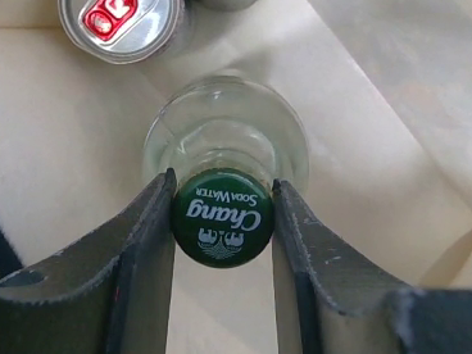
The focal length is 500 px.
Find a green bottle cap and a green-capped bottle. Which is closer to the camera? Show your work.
Green bottle cap: at (222, 208), depth ~ 11.4 cm
Green-capped bottle: at (228, 135), depth ~ 16.4 cm
Compare the depths: 11.4 < 16.4
Closer: green bottle cap
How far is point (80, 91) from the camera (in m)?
0.21
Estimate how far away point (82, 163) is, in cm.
18.0
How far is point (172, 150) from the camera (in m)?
0.17
